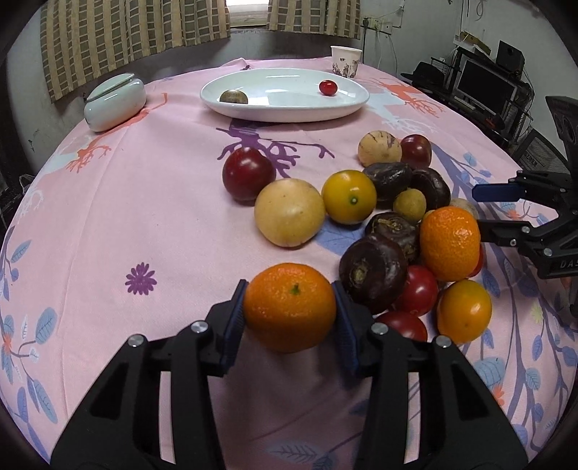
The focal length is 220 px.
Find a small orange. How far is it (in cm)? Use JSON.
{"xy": [291, 307], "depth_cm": 8.8}
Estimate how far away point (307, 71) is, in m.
0.36
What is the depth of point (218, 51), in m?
0.73
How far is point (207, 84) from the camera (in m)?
0.28
